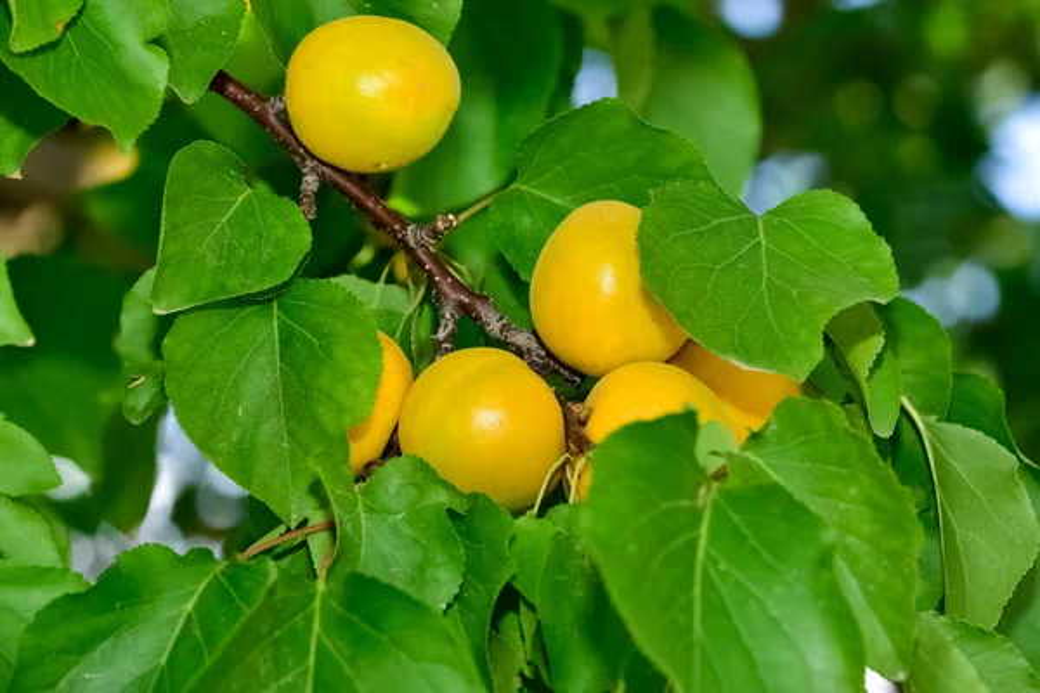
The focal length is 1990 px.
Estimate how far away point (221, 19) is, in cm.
51.0
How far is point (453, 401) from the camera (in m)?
0.489
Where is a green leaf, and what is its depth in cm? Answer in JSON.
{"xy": [851, 520], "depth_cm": 44.1}
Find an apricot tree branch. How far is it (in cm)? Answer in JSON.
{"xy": [397, 231], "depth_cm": 55.4}
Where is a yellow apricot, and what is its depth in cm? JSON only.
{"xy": [598, 293], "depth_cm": 50.4}
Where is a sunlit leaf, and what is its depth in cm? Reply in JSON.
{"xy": [761, 272], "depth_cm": 48.3}
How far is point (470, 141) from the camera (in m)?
0.687
